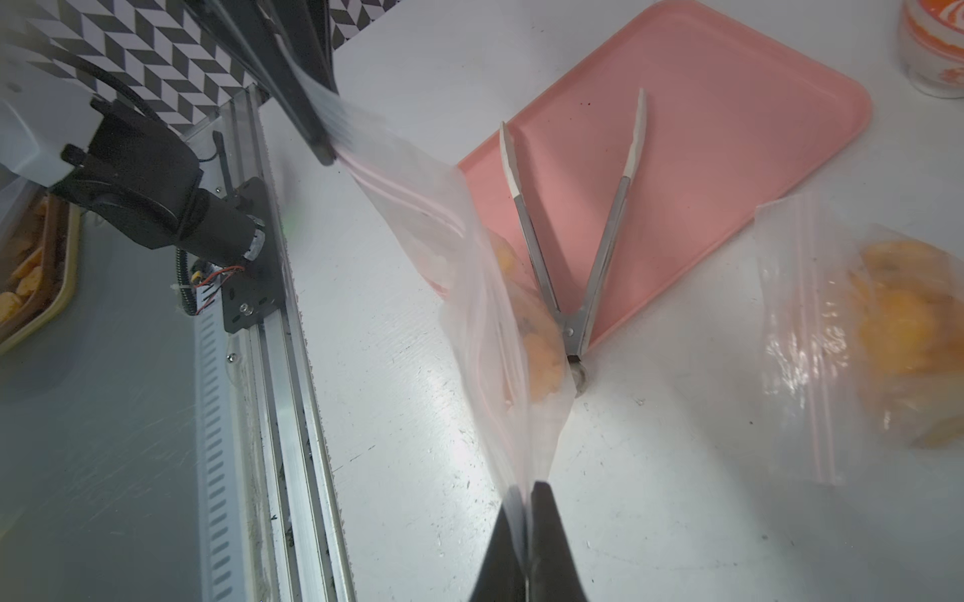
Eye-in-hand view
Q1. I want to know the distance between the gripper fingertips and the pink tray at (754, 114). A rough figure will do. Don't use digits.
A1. thirty-five centimetres

